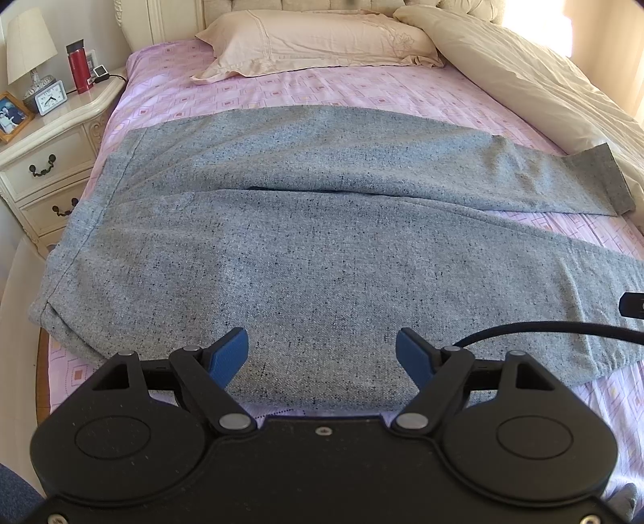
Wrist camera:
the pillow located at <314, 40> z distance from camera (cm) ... 56.4
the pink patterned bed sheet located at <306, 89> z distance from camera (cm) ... 47.6
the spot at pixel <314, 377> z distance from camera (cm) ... 18.6
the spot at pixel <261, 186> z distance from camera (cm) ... 27.2
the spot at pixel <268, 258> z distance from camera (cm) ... 23.8
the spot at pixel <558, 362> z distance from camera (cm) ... 18.9
